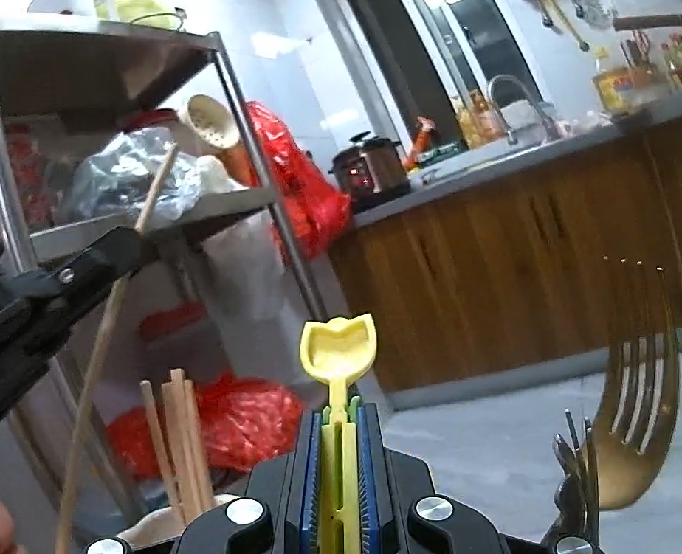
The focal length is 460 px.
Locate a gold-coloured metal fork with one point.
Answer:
[635, 414]

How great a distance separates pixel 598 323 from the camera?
1.313 m

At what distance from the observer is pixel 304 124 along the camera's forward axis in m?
1.868

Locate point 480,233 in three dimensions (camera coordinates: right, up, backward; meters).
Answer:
(0.452, 0.146, -1.435)

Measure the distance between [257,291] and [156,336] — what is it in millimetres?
306

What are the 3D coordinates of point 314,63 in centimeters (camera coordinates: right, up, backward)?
(-12.3, 101.1, -198.5)

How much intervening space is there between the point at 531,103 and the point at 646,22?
1.000 metres

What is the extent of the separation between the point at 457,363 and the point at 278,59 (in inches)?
58.67

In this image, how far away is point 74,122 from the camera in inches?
35.98

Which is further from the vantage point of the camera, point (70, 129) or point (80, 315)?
point (70, 129)

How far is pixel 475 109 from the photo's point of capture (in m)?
1.907

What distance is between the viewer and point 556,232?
131.7cm

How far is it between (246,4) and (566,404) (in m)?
2.044

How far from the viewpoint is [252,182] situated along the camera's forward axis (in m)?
1.308

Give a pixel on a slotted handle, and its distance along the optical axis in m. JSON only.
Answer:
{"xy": [338, 414], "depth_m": 0.119}

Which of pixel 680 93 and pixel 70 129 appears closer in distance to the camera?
pixel 680 93

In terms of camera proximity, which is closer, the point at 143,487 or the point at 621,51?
the point at 143,487

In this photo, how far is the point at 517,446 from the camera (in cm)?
118.8

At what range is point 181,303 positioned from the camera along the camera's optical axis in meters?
1.071
